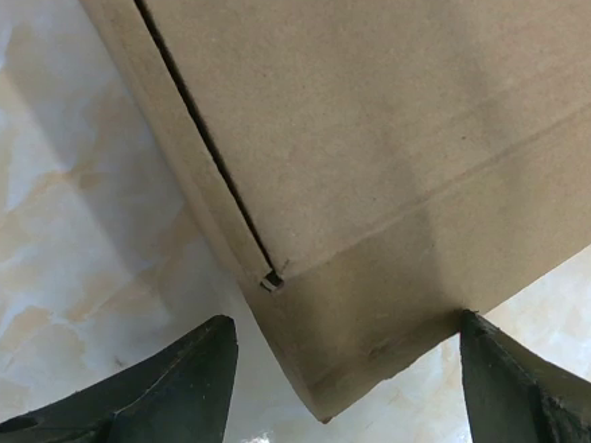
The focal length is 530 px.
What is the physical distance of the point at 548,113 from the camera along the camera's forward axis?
0.123 m

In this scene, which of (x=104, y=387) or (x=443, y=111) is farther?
(x=443, y=111)

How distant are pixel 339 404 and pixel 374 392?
3.6 centimetres

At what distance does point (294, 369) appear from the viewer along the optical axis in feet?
0.405

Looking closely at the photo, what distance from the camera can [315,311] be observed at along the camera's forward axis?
0.114m

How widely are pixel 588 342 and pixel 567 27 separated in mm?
128

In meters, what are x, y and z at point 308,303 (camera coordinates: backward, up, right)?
(-0.112, -0.018, 0.003)

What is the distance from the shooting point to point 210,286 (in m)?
0.154

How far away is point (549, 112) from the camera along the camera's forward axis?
123 millimetres

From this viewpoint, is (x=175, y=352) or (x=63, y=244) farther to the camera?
(x=63, y=244)

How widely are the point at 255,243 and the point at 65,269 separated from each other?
0.217ft

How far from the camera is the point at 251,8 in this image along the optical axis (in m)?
0.103

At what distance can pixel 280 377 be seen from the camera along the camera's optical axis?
0.160 metres

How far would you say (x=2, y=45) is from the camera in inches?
5.51

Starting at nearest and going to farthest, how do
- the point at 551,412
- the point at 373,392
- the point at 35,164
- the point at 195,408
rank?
the point at 551,412, the point at 195,408, the point at 35,164, the point at 373,392

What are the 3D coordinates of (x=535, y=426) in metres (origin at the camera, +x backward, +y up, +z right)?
(-0.082, -0.034, 0.040)

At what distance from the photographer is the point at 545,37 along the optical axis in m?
0.122

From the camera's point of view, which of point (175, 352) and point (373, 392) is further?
point (373, 392)

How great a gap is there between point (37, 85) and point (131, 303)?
61 millimetres

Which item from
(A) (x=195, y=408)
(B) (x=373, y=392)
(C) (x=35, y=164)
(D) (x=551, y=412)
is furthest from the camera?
(B) (x=373, y=392)

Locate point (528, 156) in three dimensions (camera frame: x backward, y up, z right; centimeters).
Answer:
(-12.3, 1.6, 5.6)

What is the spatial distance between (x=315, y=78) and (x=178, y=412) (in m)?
0.070

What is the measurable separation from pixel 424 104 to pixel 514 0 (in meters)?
0.035
